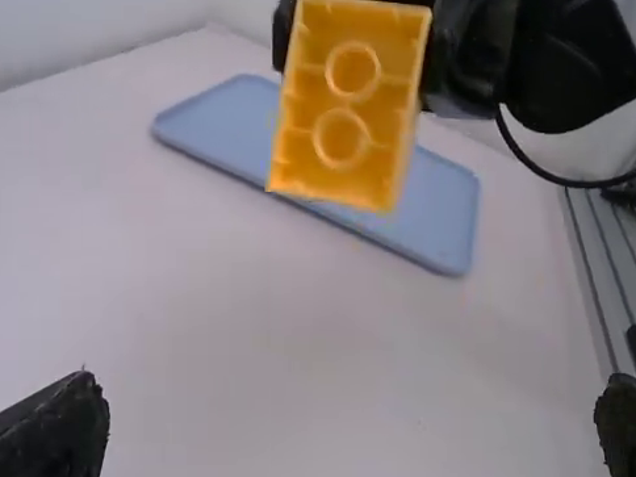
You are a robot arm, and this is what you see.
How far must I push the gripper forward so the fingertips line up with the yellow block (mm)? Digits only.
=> 41
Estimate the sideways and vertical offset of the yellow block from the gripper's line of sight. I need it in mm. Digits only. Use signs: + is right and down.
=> [-1, -37]
